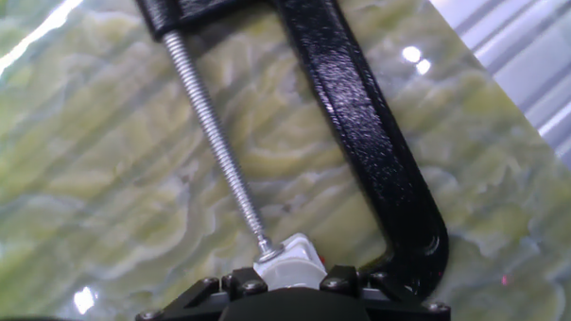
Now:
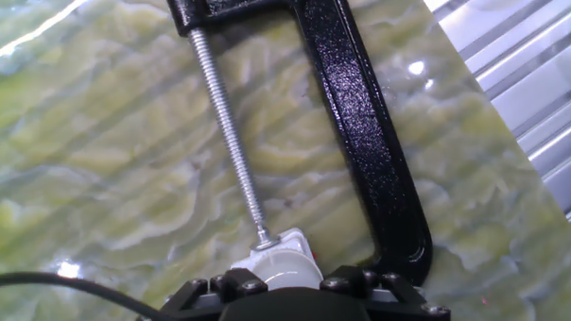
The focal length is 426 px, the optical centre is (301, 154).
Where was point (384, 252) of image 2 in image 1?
[396, 248]
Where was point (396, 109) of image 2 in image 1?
[393, 96]
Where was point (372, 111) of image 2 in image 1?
[367, 100]
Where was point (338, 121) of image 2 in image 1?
[332, 114]
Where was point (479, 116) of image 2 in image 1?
[482, 94]
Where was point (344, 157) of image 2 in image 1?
[342, 151]
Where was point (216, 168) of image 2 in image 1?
[205, 179]
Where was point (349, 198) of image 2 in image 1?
[352, 195]
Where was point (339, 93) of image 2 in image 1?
[330, 85]
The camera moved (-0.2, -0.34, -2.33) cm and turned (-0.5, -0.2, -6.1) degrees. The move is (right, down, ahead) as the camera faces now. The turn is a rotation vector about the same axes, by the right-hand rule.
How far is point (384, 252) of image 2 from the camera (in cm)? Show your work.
Same point in image 1: (396, 248)
Lens distortion: small
Corrected for the turn = (396, 248) rotated by (0.5, 0.2, 6.1) degrees = (387, 254)
Disparity in x = 387 - 384 = 3 px, too small to triangulate
Depth ~ 33.6 cm
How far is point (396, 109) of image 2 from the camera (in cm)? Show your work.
Same point in image 1: (393, 96)
Lens distortion: small
Corrected for the turn = (393, 96) rotated by (0.5, 0.2, 6.1) degrees = (401, 102)
Disparity in y = 102 - 109 = -7 px, too small to triangulate
Depth ~ 35.3 cm
